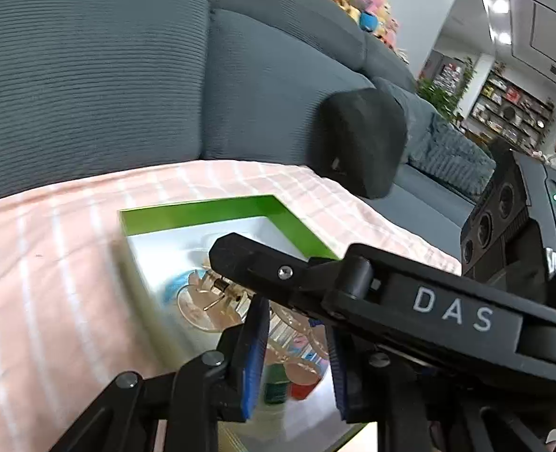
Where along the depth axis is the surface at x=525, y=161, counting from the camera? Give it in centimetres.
8.9
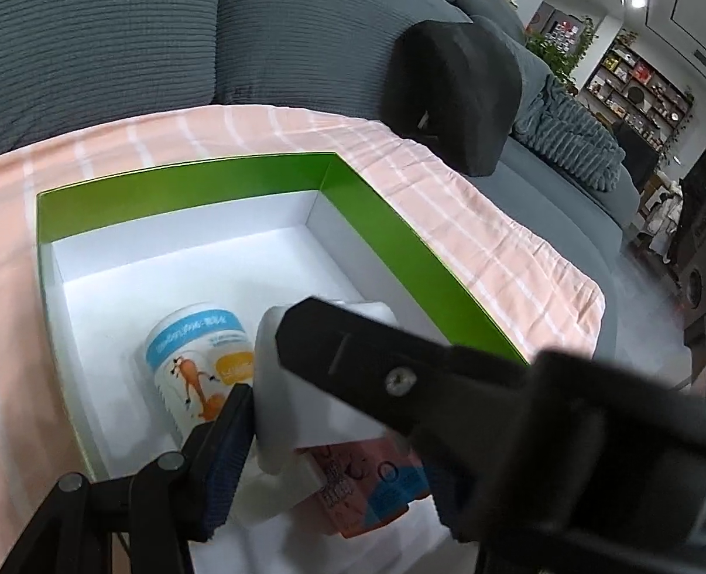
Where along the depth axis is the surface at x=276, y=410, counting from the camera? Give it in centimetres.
9.8
